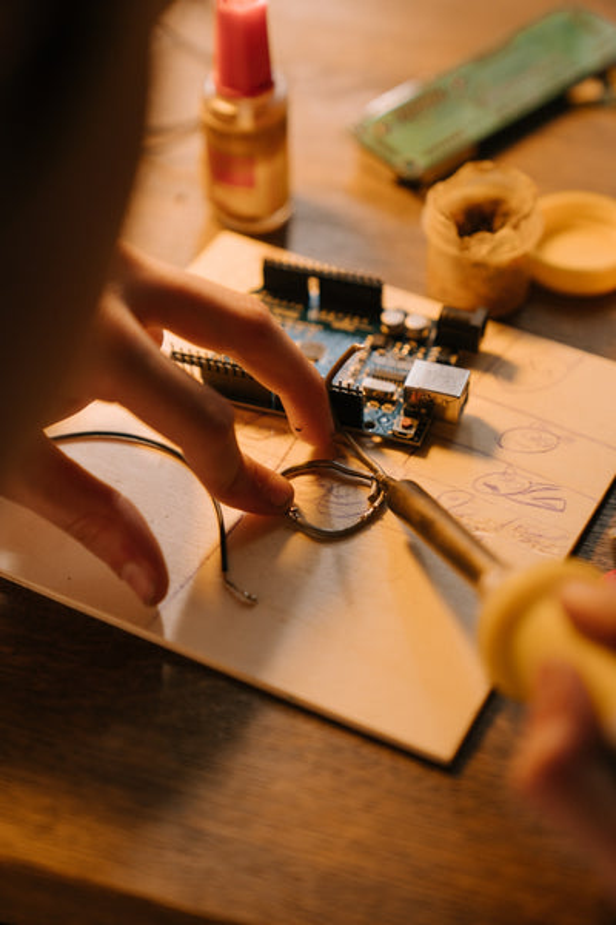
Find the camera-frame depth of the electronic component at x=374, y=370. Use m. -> Approx. 0.315 m.
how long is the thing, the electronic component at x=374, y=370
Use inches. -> Approx. 2.8 in.
